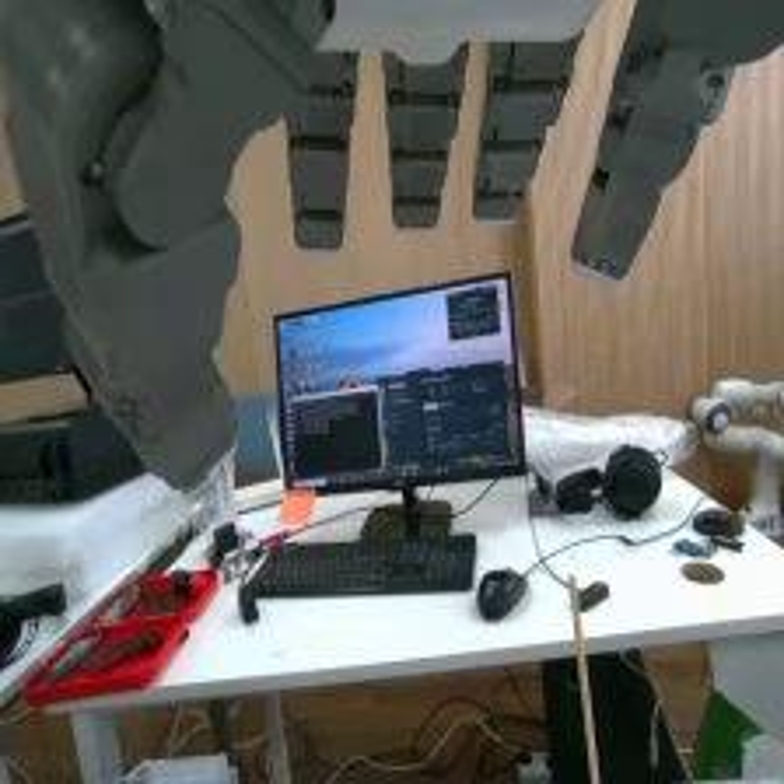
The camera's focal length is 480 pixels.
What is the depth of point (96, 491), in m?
1.103
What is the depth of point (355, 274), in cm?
275.2
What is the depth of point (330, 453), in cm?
108.9
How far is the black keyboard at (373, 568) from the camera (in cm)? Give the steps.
True span ≈ 43.2 cm
Edges: (256, 574), (472, 563)
Apparent span = √((472 - 256)² + (574 - 563)²) = 216 px
Distance = focal length × true span / apparent span = 480 × 43.2 / 216 = 96.0 cm
